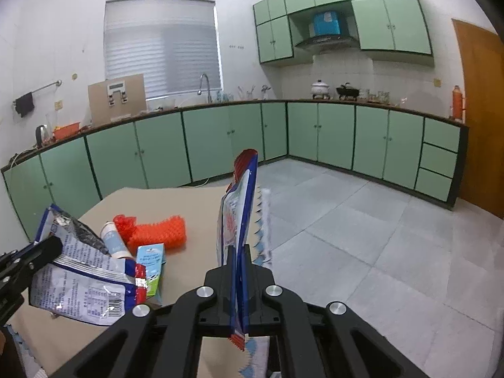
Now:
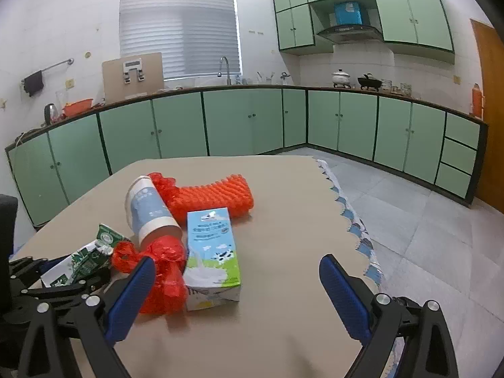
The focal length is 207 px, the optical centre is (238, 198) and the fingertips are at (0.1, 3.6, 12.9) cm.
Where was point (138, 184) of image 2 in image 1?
[106, 228]
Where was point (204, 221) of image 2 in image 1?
[147, 253]
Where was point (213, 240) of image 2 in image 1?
[150, 266]
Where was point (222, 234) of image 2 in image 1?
[156, 263]
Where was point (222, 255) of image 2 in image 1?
[152, 276]
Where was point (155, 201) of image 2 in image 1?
[116, 241]
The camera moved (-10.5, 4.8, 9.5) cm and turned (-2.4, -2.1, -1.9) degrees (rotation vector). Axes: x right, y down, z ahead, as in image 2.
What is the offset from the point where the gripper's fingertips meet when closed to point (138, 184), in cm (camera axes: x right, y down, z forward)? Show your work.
In image 1: (106, 228)
Lens distortion: too large to triangulate
Depth by eye ≈ 22.2 cm
Right of the camera ≈ -11.7 cm
Down from the camera ≈ -1.7 cm
Offset = (right, down, depth) - fingertips = (-11.7, -1.7, 22.2) - (0.1, 3.6, 12.9) = (-11.8, -5.3, 9.3) cm
If I closed now, would that point be between the fingertips? no
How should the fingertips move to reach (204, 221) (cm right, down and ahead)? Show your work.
In image 1: (147, 253)
Lens distortion: too large to triangulate
Depth by eye ≈ 22.8 cm
Right of the camera = (x - centre x) · depth / focal length = (204 - 238) · 22.8 / 207 = -3.7 cm
Down from the camera = (y - centre y) · depth / focal length = (221 - 198) · 22.8 / 207 = 2.5 cm
Offset = (right, down, depth) - fingertips = (-3.7, 2.5, 22.8) - (0.1, 3.6, 12.9) = (-3.8, -1.1, 9.9) cm
If I closed now, would that point be between the fingertips? no
